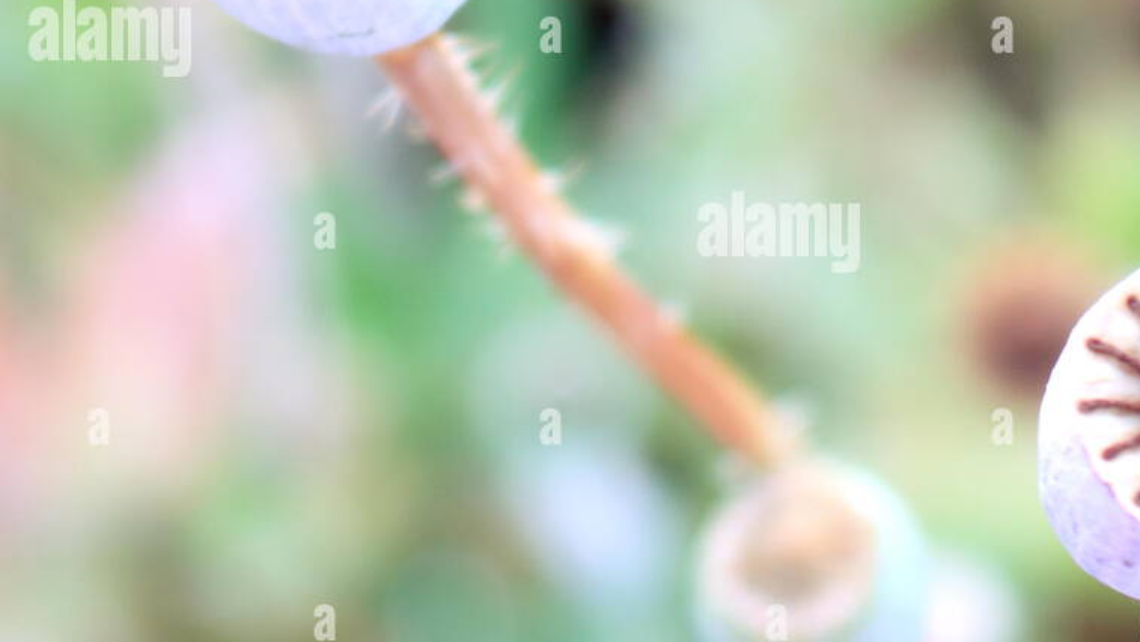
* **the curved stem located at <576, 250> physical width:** 0.6 cm
